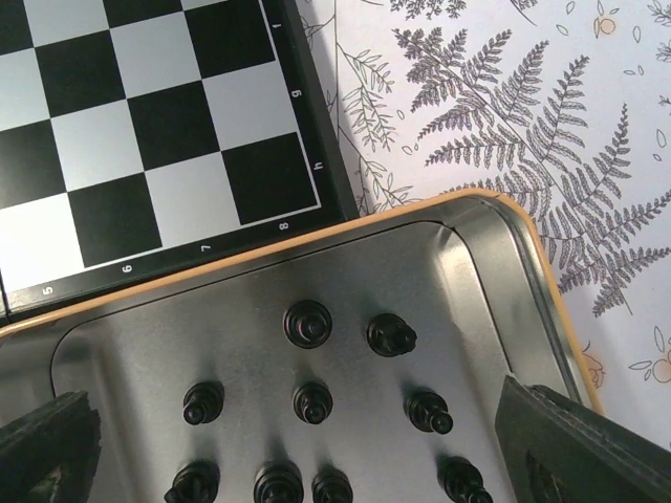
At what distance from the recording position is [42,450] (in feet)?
0.238

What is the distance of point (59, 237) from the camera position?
16.8 cm

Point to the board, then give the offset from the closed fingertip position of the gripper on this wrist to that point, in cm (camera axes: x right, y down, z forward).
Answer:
(93,126), offset (-9.2, -8.5, 7.9)

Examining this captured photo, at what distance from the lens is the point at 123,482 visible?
0.170 meters

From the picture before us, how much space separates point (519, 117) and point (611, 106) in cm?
4.4

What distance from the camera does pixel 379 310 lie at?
7.51 inches

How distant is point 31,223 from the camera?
16.7 centimetres

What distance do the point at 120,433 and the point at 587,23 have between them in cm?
27.7

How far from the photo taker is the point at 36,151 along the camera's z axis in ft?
0.558

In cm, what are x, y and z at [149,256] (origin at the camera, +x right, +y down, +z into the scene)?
(-7.3, 0.2, 17.1)

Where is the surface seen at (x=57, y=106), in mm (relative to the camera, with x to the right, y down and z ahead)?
(-113, -59, 173)

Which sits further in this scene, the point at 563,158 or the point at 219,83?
the point at 563,158

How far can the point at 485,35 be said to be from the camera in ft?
0.705

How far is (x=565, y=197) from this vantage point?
0.209 metres

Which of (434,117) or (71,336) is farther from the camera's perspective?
(434,117)

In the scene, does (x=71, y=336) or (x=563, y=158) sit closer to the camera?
(x=71, y=336)

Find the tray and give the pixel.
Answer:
(502, 253)

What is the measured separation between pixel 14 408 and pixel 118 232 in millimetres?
71

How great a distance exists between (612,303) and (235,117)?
181 mm
